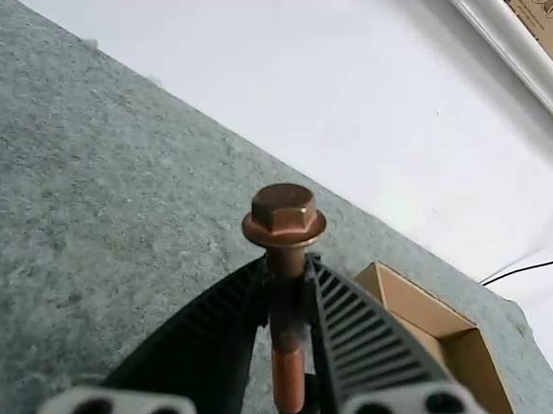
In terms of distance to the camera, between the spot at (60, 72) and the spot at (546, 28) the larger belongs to the spot at (546, 28).
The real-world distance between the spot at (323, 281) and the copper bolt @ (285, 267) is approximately 1 cm.
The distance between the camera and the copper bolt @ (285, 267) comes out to 11 cm.
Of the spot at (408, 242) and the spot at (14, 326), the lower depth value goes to the spot at (14, 326).
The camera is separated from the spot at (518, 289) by 72 cm.
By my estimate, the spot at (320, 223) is 11 cm from the camera.
